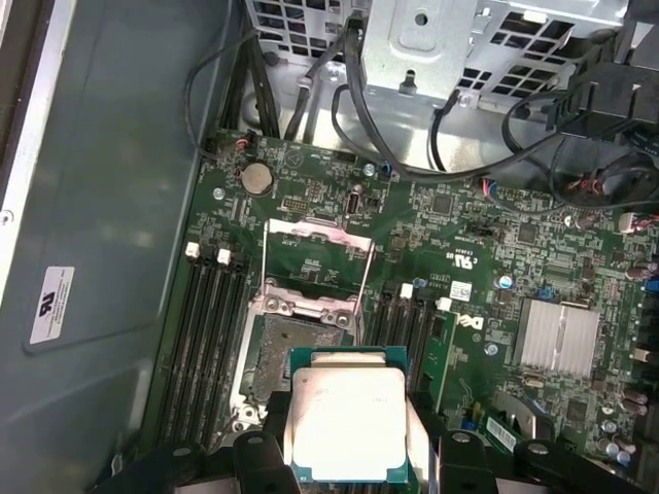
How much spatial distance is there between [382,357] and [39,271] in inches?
5.20

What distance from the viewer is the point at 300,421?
0.498 feet

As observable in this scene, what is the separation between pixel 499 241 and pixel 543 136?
8.6 centimetres

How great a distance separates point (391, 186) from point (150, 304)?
0.554 feet

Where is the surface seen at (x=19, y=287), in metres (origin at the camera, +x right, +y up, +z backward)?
(-0.107, -0.012, -0.140)

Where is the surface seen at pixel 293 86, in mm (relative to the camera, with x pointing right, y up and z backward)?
(-24, 119, -293)

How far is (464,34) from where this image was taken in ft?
0.625

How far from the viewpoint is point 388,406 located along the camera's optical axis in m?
0.151

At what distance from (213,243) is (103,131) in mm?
114

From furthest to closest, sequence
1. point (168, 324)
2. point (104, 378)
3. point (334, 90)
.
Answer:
point (334, 90) → point (168, 324) → point (104, 378)

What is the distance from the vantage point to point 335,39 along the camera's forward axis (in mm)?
254

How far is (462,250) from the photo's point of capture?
26.6cm

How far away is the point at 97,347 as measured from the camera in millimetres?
198

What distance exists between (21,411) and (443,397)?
8.73 inches

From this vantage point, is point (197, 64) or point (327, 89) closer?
point (197, 64)

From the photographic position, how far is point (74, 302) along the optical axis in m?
0.173

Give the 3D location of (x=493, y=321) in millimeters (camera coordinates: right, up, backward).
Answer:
(108, -45, -263)

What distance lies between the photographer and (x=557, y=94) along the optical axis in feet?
0.839

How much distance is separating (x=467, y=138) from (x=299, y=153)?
11.8 cm

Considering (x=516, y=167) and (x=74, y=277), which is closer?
(x=74, y=277)

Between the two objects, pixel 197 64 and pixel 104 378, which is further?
pixel 197 64

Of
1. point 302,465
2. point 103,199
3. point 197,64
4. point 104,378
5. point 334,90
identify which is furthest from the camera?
point 334,90

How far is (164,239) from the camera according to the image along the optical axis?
0.248 m
